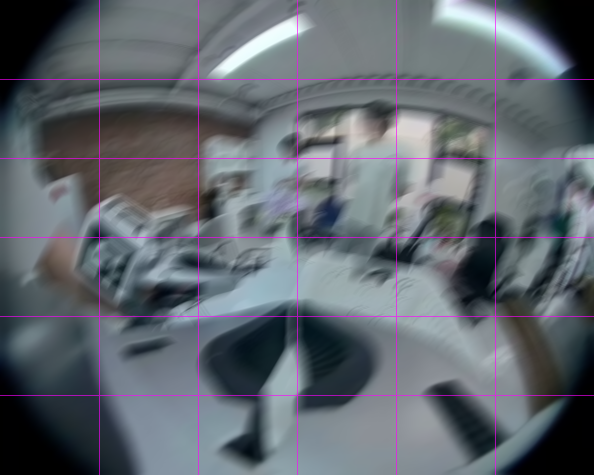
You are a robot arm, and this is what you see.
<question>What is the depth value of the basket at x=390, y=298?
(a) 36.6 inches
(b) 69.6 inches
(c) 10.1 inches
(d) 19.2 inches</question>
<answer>(c)</answer>
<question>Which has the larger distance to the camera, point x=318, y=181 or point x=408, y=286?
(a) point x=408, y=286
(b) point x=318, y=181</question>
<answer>(b)</answer>
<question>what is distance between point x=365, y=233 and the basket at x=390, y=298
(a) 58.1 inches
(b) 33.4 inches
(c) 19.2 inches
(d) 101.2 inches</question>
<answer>(b)</answer>
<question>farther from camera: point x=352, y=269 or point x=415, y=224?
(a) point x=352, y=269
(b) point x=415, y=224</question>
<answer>(b)</answer>
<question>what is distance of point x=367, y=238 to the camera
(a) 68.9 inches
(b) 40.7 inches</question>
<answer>(b)</answer>
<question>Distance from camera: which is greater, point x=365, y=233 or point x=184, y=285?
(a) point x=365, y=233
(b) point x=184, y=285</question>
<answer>(a)</answer>
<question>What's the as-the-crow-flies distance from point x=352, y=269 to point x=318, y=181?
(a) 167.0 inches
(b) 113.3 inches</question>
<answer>(b)</answer>
